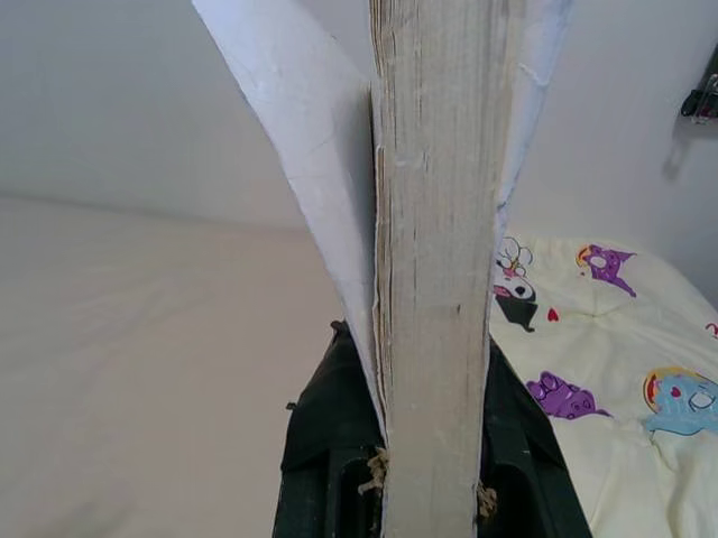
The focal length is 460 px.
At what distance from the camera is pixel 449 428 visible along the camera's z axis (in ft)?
0.210

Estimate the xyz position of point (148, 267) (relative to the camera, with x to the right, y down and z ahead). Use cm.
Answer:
(-38.0, 0.6, 81.9)

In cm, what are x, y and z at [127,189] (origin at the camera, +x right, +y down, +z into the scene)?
(-48.7, -15.5, 95.1)

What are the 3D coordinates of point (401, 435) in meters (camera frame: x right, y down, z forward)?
(0.006, 0.024, 0.064)

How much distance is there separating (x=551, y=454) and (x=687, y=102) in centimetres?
99.5

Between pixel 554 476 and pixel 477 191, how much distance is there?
0.041m

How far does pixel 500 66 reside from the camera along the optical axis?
6.4 cm

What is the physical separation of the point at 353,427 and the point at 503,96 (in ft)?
0.170

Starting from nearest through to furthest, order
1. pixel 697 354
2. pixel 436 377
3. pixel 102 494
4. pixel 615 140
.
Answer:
pixel 436 377 → pixel 102 494 → pixel 697 354 → pixel 615 140

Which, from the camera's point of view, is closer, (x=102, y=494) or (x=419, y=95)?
(x=419, y=95)

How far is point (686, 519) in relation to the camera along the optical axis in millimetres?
374

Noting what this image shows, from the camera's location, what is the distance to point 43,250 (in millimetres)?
831

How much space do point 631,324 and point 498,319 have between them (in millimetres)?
230

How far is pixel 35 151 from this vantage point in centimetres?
92.7

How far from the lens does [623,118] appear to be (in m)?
0.830

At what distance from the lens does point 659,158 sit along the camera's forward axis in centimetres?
85.0

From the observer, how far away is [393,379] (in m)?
0.065

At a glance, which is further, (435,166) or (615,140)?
(615,140)

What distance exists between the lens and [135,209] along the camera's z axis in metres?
0.973

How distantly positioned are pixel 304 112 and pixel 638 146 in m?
0.952

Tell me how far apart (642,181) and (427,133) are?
971 millimetres

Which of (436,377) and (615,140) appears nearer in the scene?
(436,377)

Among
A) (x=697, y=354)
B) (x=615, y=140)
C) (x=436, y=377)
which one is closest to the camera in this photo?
(x=436, y=377)
